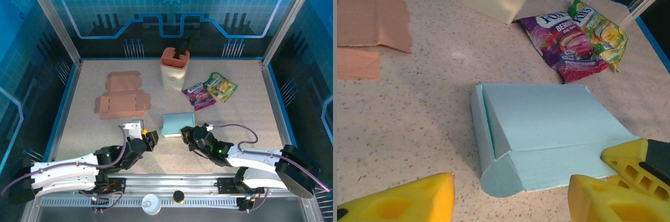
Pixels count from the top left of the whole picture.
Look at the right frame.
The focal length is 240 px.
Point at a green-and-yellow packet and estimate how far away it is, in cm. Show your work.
Location: (600, 29)
Endpoints: (569, 9), (624, 53)
Span in the image = sqrt((624 - 569)^2 + (53 - 9)^2) = 70 px
True span: about 15.7 cm
Distance = focal length * true span / span in the image = 240 * 15.7 / 70 = 53.8 cm
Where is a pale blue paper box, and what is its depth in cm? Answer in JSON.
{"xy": [548, 130], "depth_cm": 22.5}
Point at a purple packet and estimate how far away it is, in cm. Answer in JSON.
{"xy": [560, 45], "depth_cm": 42.2}
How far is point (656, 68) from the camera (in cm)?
62.2
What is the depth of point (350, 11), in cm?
28.0
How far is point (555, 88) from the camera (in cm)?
30.1
